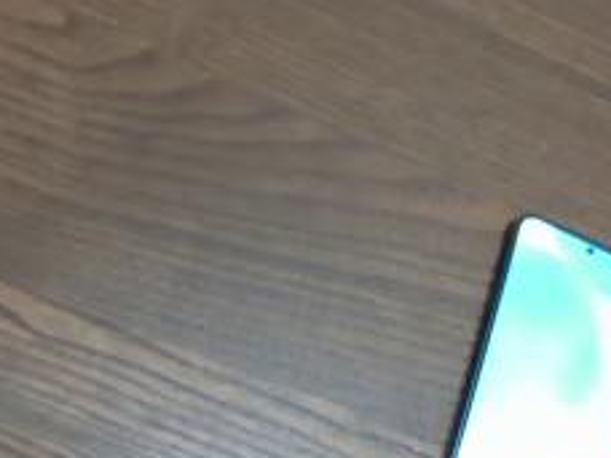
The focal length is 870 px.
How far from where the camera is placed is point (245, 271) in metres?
0.356

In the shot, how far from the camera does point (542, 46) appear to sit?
450 mm

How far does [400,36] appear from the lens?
0.427 m

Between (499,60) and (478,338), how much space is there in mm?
145

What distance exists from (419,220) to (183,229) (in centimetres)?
10.5

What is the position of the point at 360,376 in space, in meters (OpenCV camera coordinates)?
(0.022, 0.061, 0.353)

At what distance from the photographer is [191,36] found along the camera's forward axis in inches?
15.46

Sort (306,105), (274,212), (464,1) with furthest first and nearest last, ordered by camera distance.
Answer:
(464,1) > (306,105) > (274,212)

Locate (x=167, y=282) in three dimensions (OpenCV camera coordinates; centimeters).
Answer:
(-5.5, 2.2, 34.5)

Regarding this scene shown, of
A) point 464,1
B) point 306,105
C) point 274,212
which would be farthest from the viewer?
point 464,1

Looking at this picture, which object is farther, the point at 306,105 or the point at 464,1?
the point at 464,1

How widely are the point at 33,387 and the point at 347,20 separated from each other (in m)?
0.223

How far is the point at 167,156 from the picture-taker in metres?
0.366

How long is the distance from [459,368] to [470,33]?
17.1 cm

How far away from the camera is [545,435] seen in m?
0.358

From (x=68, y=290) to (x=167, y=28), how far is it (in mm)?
129

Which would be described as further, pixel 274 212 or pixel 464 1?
pixel 464 1

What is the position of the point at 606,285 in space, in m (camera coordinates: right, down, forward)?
(0.136, 0.026, 0.395)

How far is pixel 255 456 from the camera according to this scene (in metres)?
0.327

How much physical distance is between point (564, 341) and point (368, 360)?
0.089 metres

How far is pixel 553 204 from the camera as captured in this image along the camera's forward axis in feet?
1.361

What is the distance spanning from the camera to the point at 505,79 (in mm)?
435
